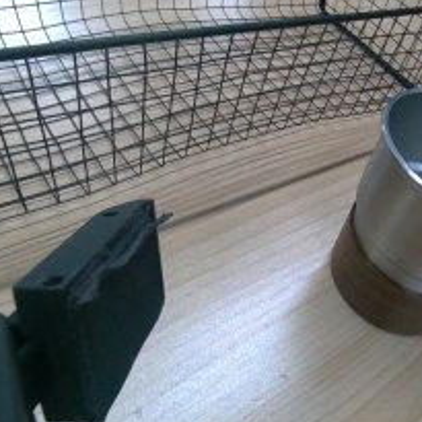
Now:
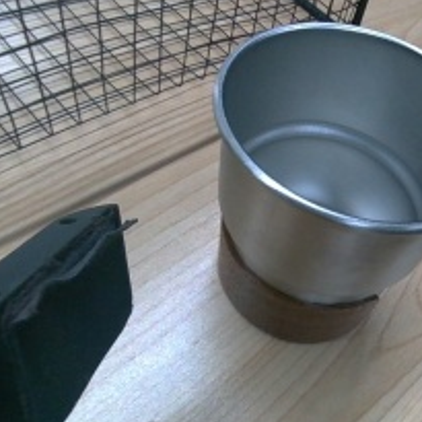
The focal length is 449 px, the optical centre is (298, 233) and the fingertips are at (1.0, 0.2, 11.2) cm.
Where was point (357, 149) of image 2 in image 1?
out of view
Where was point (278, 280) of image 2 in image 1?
[394, 272]
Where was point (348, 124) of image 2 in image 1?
out of view
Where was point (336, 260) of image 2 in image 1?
out of view
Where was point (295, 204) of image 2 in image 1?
out of view
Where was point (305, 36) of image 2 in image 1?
out of view
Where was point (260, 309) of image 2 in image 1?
[371, 299]
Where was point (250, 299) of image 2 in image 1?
[362, 290]
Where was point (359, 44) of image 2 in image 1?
out of view
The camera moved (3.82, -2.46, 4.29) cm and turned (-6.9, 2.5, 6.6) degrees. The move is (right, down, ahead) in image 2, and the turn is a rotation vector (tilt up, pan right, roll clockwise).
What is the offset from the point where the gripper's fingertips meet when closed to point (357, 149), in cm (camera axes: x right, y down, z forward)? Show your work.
Match in image 1: out of view, so can't triangulate
Depth by eye ≈ 16.9 cm
Right of the camera = (x − centre x) × depth ÷ focal length = (357 − 298) × 16.9 ÷ 449 = 2.2 cm
Down from the camera = (y − centre y) × depth ÷ focal length = (149 − 233) × 16.9 ÷ 449 = -3.2 cm
From the fingertips = (right, down, depth) − fingertips = (2.2, -3.2, 16.9) − (1.0, 0.2, 11.2) = (1.2, -3.4, 5.7) cm
If I closed now, would that point be between the fingertips? no
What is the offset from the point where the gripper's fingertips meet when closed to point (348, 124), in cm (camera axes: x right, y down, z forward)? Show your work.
Match in image 1: out of view, so can't triangulate
Depth by eye ≈ 16.6 cm
Right of the camera = (x − centre x) × depth ÷ focal length = (348 − 298) × 16.6 ÷ 449 = 1.8 cm
Down from the camera = (y − centre y) × depth ÷ focal length = (124 − 233) × 16.6 ÷ 449 = -4.0 cm
From the fingertips = (right, down, depth) − fingertips = (1.8, -4.0, 16.6) − (1.0, 0.2, 11.2) = (0.8, -4.2, 5.4) cm
If I closed now, would that point be between the fingertips? no
